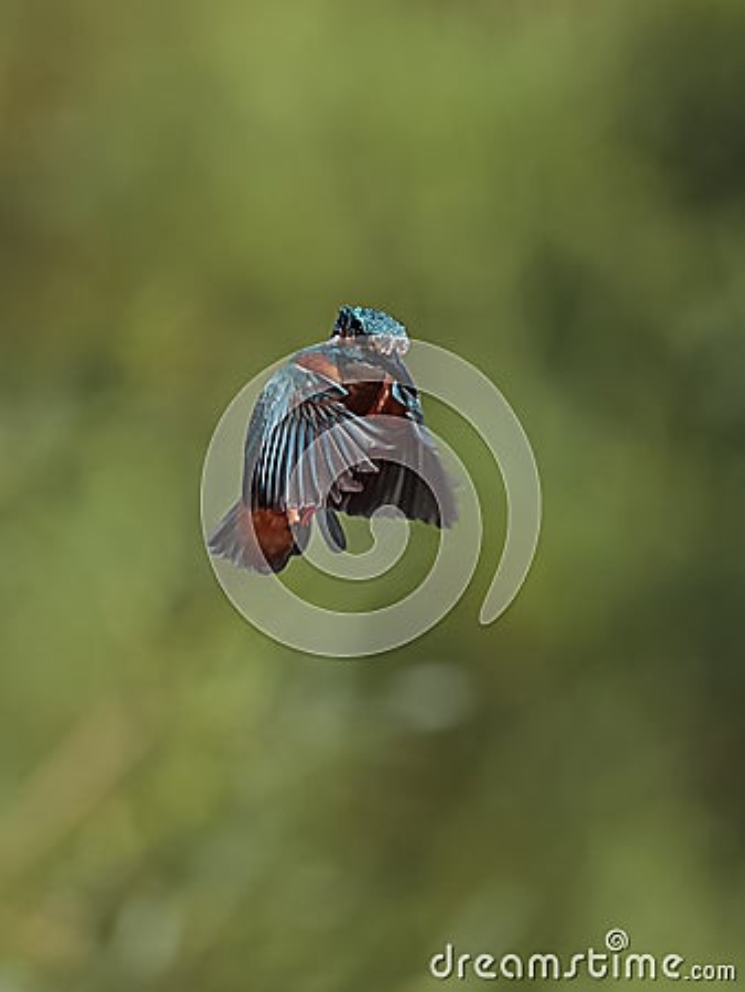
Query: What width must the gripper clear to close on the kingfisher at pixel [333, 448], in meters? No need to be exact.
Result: About 0.09 m.
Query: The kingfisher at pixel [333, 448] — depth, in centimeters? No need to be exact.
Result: About 95 cm.
